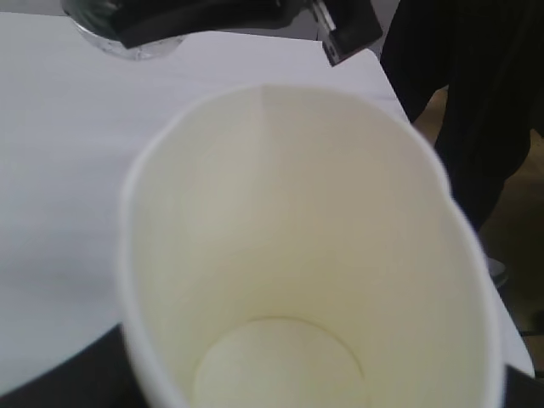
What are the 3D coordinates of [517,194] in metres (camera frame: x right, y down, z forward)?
(0.815, 0.014, 1.403)

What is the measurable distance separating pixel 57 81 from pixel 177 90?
0.309ft

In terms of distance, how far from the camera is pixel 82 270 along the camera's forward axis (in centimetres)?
20.0

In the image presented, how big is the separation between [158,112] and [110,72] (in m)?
0.079

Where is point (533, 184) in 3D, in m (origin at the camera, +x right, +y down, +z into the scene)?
(0.897, -0.018, 1.450)

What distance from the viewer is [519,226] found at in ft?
4.207

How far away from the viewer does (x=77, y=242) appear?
213 mm

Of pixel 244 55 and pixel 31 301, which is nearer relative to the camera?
pixel 31 301

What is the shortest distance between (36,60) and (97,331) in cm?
28.2

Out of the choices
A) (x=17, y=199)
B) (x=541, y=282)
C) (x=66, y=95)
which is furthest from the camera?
(x=541, y=282)

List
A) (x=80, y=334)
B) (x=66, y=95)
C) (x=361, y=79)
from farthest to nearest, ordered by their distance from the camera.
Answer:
(x=361, y=79), (x=66, y=95), (x=80, y=334)

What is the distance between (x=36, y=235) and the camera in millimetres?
214

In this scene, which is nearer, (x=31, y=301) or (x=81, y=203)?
(x=31, y=301)

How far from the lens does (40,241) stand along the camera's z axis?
0.211m

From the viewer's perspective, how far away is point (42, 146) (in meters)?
0.270

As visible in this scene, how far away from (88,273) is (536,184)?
5.269ft

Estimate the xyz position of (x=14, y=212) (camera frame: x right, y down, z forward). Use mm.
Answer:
(-137, 12, 224)

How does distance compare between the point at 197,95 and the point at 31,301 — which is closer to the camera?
the point at 31,301

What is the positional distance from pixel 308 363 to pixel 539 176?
163.5cm

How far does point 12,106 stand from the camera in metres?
0.303

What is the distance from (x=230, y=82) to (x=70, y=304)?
0.238 metres

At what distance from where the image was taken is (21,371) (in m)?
0.162

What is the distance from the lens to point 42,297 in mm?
187
